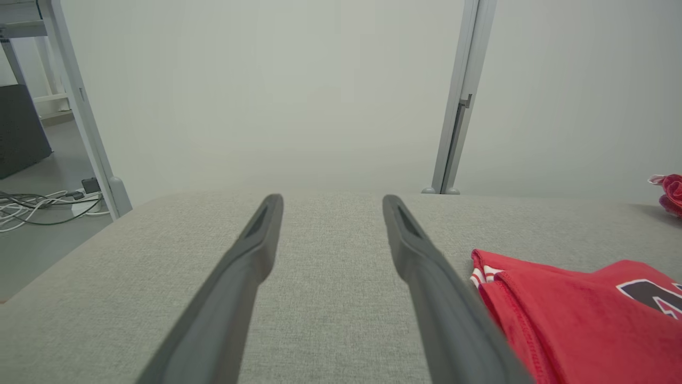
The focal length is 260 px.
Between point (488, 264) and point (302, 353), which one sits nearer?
point (302, 353)

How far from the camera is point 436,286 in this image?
66 millimetres

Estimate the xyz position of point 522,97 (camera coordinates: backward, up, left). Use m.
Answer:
(-0.650, 0.217, -0.462)

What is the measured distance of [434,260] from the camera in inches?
2.86

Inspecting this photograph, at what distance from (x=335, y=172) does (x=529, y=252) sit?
53.2 cm

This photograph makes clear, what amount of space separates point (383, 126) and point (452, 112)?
180mm

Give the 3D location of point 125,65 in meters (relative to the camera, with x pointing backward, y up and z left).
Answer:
(-0.671, 0.314, 0.572)

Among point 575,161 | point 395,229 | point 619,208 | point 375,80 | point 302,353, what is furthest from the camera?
point 575,161

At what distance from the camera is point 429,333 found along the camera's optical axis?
0.064 meters

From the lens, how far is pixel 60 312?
0.233 m

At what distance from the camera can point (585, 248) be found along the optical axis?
1.020ft

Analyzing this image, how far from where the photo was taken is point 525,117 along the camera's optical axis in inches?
26.40

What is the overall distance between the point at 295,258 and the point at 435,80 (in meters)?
0.567

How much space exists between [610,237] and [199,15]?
89.5 cm

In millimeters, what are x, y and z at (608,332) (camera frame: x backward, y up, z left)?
(-179, -110, -197)

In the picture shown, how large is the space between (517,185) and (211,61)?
0.911m

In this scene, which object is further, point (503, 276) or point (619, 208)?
point (619, 208)

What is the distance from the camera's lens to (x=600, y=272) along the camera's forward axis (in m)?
0.246

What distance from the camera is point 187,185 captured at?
813 millimetres

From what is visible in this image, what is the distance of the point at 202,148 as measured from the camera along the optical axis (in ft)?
2.498

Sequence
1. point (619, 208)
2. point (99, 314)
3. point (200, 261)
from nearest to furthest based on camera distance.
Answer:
point (99, 314), point (200, 261), point (619, 208)

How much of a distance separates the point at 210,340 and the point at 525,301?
0.227 metres

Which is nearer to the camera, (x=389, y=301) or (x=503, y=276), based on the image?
(x=503, y=276)
